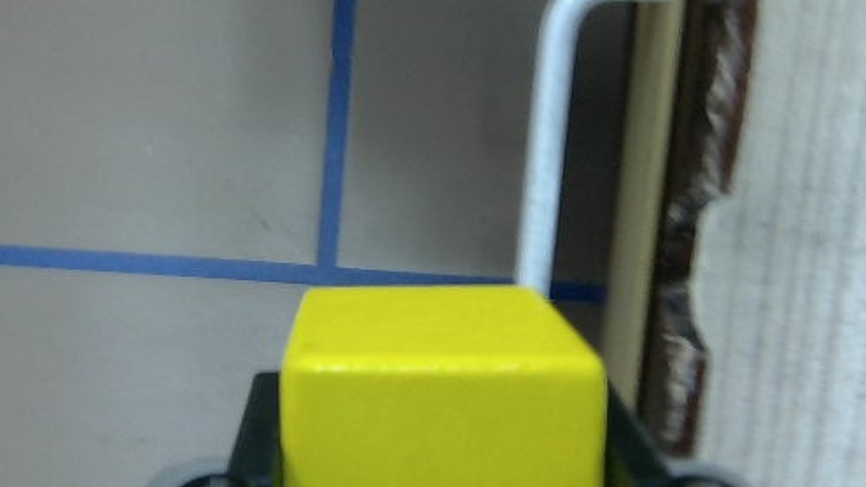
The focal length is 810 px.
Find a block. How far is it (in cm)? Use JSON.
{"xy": [445, 407], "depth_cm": 12.9}
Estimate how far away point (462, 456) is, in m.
0.13
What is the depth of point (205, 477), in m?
0.12
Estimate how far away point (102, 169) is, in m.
0.38
